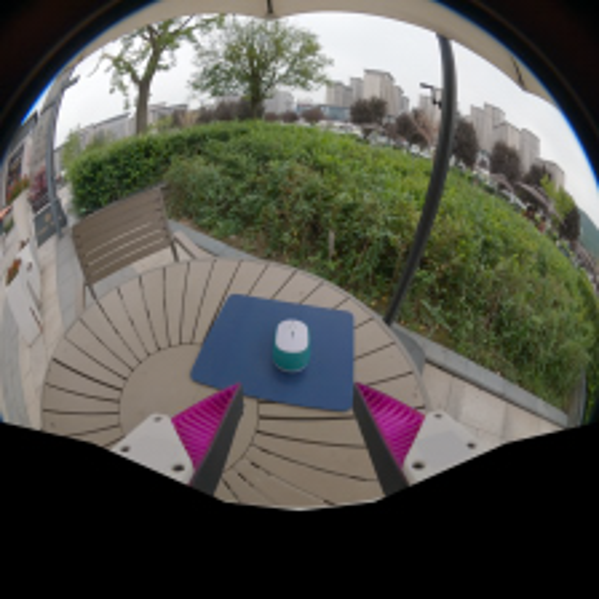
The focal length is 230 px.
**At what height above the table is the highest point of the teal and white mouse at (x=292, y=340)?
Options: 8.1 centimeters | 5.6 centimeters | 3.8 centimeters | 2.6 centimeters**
3.8 centimeters

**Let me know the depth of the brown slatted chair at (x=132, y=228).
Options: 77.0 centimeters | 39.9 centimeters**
77.0 centimeters

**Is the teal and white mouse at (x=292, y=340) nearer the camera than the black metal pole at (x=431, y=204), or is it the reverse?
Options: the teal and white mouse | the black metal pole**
the teal and white mouse

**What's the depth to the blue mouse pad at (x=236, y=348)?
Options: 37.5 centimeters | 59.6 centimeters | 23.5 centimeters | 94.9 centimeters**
37.5 centimeters

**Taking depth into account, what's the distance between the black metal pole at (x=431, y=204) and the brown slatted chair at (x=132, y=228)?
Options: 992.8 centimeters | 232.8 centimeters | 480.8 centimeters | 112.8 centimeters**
112.8 centimeters

